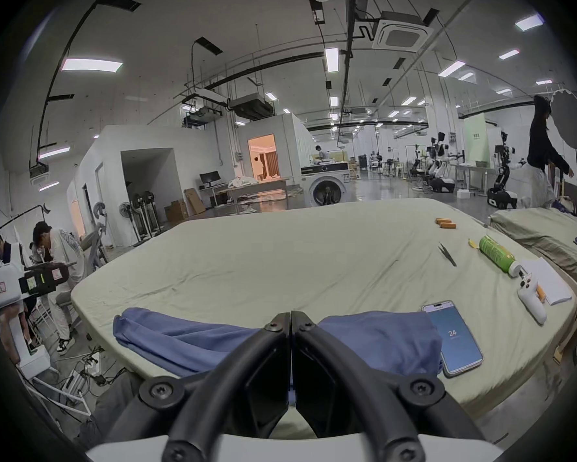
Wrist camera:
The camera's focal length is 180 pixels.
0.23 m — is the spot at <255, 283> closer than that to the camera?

No.

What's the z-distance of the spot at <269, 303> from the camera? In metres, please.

0.40 m.

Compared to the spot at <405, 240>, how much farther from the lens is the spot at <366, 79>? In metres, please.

5.76 m.

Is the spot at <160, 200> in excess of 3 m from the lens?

Yes.

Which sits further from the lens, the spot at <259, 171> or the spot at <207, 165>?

The spot at <259, 171>.

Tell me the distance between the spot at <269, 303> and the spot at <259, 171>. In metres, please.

7.63 m.

